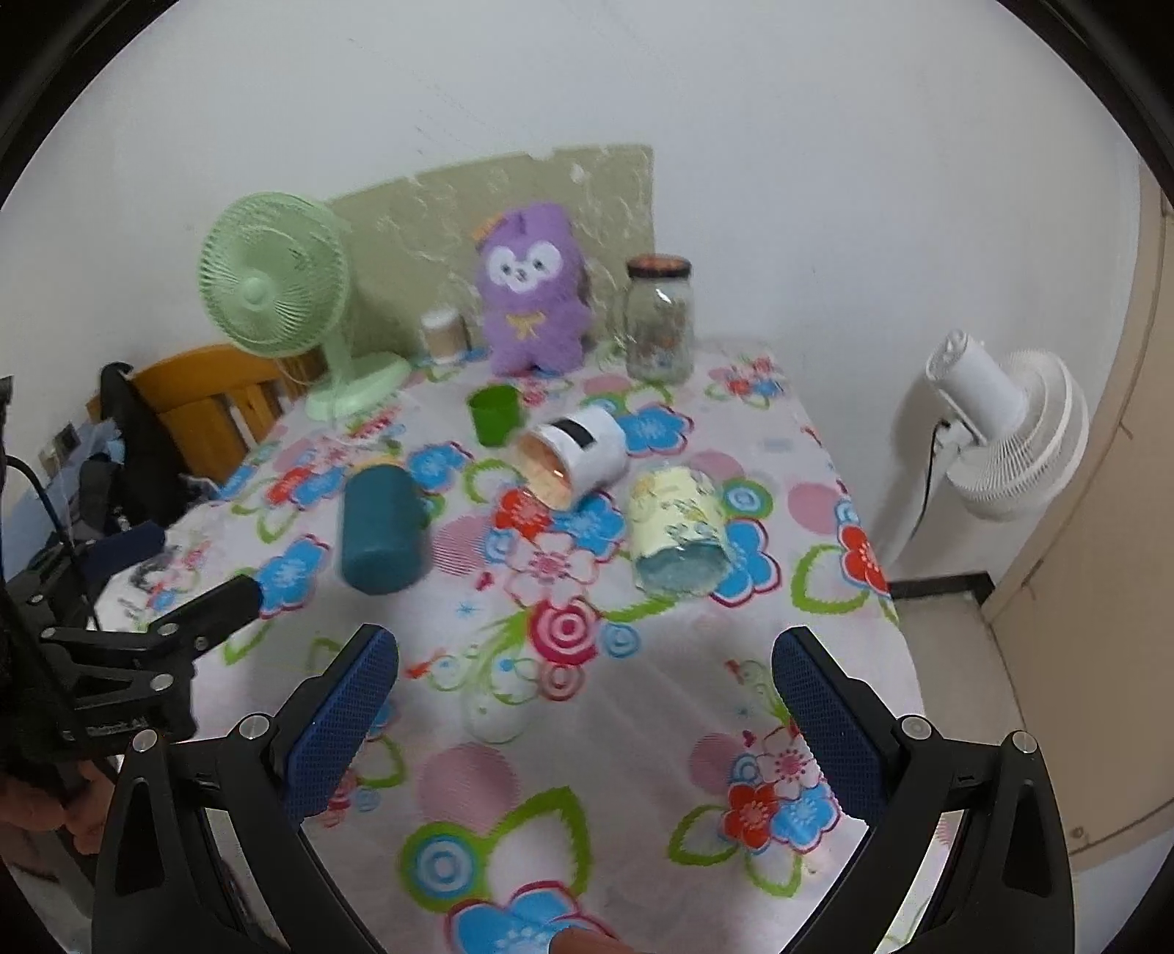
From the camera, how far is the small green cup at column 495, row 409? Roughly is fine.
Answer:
Around 0.42 metres.
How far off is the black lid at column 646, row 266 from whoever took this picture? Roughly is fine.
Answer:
Around 0.43 metres.
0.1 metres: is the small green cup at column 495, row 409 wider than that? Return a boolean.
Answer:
False
